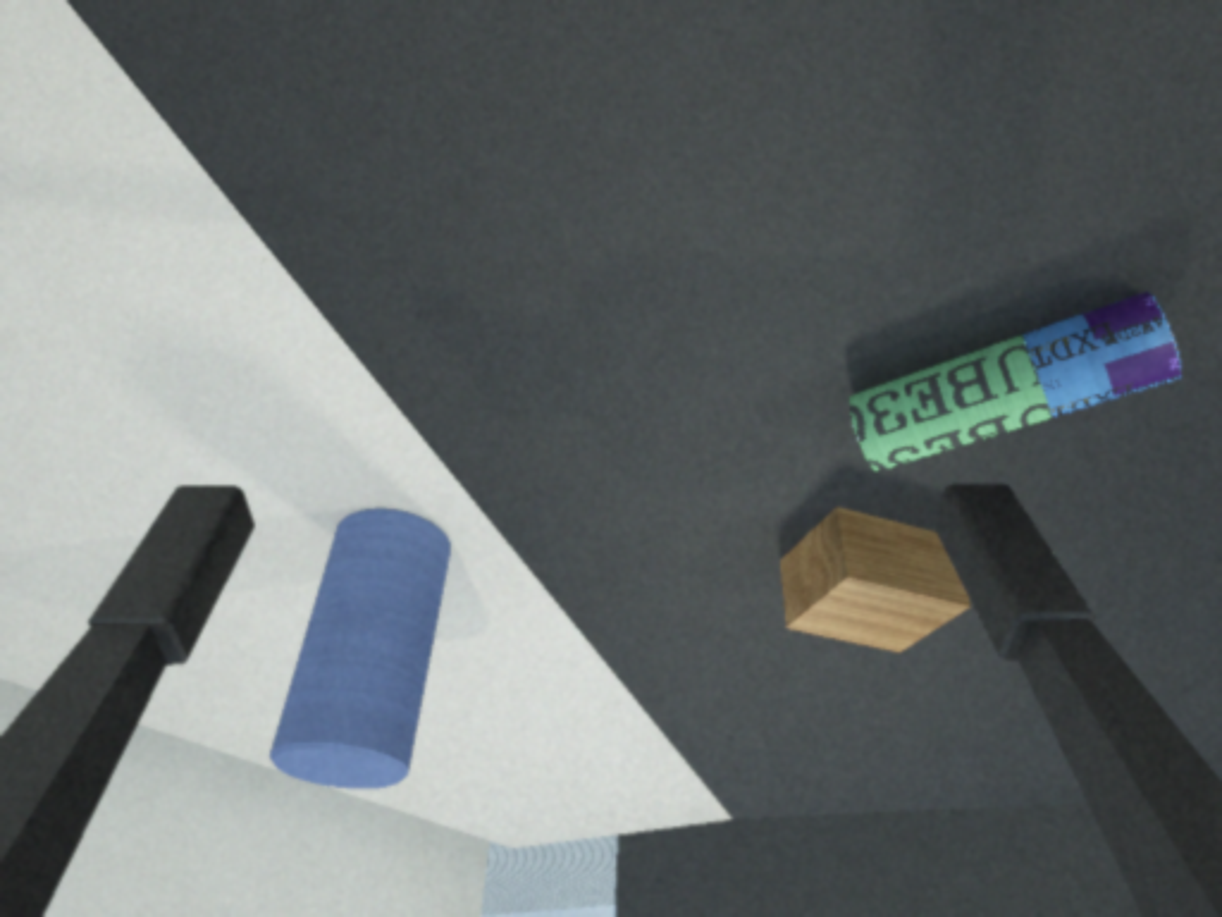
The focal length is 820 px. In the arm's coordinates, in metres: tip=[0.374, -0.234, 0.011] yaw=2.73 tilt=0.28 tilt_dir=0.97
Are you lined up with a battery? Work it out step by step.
Battery: pixel (1017, 383)
Spot straight below the gripper: (618, 165)
Gap right in the picture ~ 0.095 m
Gap up in the picture ~ -0.043 m
Picture right, in the arm's axes = (cos(yaw), sin(yaw)) = (cos(2.73), sin(2.73)) = (-0.916, 0.400)
Picture up, in the arm's axes = (-sin(yaw), cos(yaw)) = (-0.400, -0.916)
Move = gap right * picture right + gap up * picture up = 0.095 * (-0.916, 0.400) + (-0.043) * (-0.400, -0.916) = (-0.070, 0.077) m
Target = tip + move = (0.374, -0.234) + (-0.070, 0.077) = (0.304, -0.157) m
Length of the move = sqrt((-0.070)**2 + 0.077**2) = 0.104 m
Lined up (within 0.02 m)? 0.104 >= 0.02, so no
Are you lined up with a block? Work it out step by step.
Block: pixel (869, 581)
Spot straight below the gripper: (618, 165)
Gap right in the picture ~ 0.081 m
Gap up in the picture ~ -0.122 m
Picture right, in the arm's axes = (cos(yaw), sin(yaw)) = (cos(2.73), sin(2.73)) = (-0.916, 0.400)
Picture up, in the arm's axes = (-sin(yaw), cos(yaw)) = (-0.400, -0.916)
Move = gap right * picture right + gap up * picture up = 0.081 * (-0.916, 0.400) + (-0.122) * (-0.400, -0.916) = (-0.025, 0.144) m
Target = tip + move = (0.374, -0.234) + (-0.025, 0.144) = (0.349, -0.090) m
Length of the move = sqrt((-0.025)**2 + 0.144**2) = 0.146 m
Lined up (within 0.02 m)? 0.146 >= 0.02, so no
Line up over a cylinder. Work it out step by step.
Cylinder: pixel (366, 653)
Spot straight below the gripper: (618, 165)
Gap right in the picture ~ -0.070 m
Gap up in the picture ~ -0.132 m
Picture right, in the arm's axes = (cos(yaw), sin(yaw)) = (cos(2.73), sin(2.73)) = (-0.916, 0.400)
Picture up, in the arm's axes = (-sin(yaw), cos(yaw)) = (-0.400, -0.916)
Move = gap right * picture right + gap up * picture up = -0.070 * (-0.916, 0.400) + (-0.132) * (-0.400, -0.916) = (0.117, 0.093) m
Target = tip + move = (0.374, -0.234) + (0.117, 0.093) = (0.491, -0.141) m
Length of the move = sqrt(0.117**2 + 0.093**2) = 0.149 m
Lined up before moving (within 0.02 m)? 0.149 >= 0.02, so no
